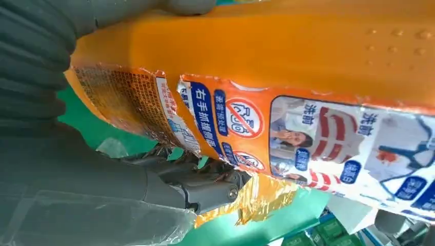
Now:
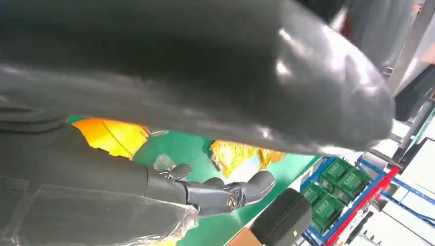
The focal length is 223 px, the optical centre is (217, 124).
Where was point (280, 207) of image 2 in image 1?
out of view
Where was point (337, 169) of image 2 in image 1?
[334, 228]
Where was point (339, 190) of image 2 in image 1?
out of view
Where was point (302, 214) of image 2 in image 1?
out of view
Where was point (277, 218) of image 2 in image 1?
out of view
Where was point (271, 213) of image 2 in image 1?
out of view
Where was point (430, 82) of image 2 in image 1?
out of view
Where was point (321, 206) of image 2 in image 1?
out of view
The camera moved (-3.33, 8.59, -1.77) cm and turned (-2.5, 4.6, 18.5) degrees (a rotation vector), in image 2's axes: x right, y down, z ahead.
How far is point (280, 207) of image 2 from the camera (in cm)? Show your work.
Same point in image 1: out of view, so can't triangulate
Depth by eye: about 76.7 cm
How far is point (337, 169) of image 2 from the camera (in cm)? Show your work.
Same point in image 1: (334, 228)
Lens distortion: small
With the camera's turn undone = (334, 228) rotated by (2.5, -4.6, -18.5) degrees = (334, 176)
Disparity in y = 176 - 169 = 7 px, too small to triangulate
Depth by eye: about 277.0 cm
